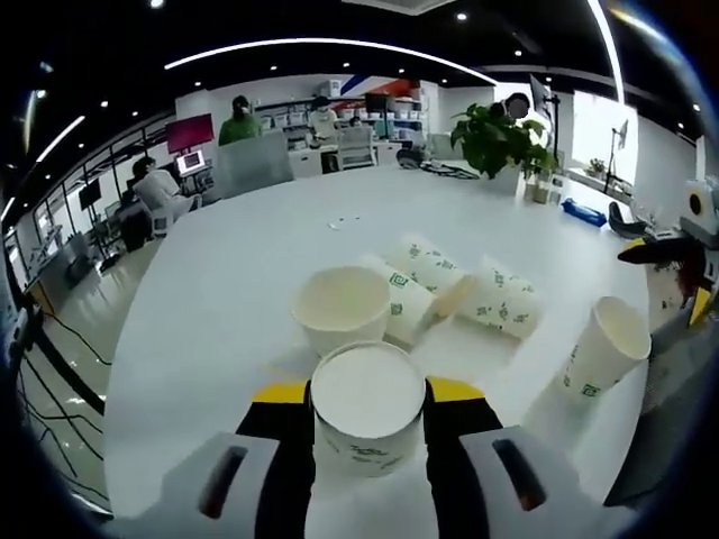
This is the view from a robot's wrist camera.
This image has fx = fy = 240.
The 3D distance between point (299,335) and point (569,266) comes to 45 centimetres.
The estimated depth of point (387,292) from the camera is 17 centimetres.
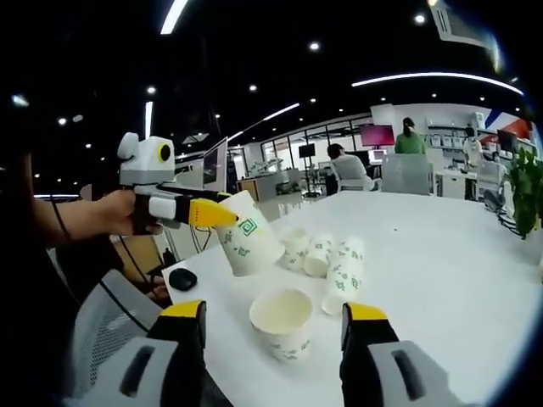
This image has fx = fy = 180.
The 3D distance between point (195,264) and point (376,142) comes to 299 centimetres.
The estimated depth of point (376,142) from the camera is 236 centimetres.
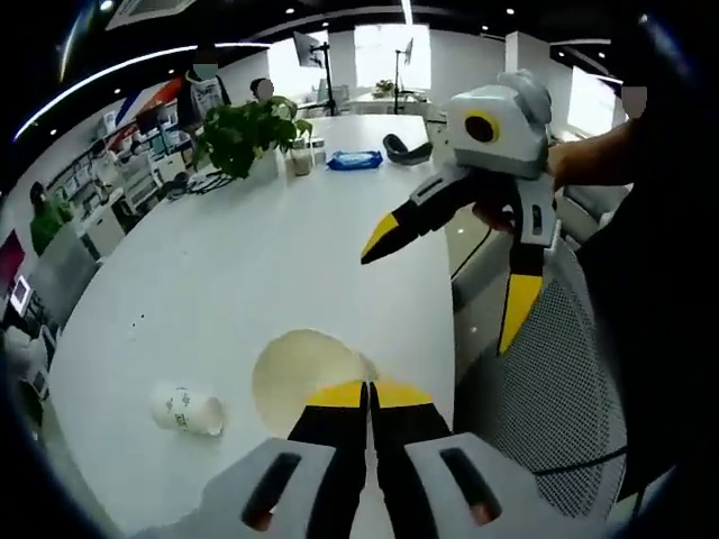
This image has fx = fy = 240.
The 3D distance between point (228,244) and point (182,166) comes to 283 centimetres.
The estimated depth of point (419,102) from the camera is 250 centimetres.
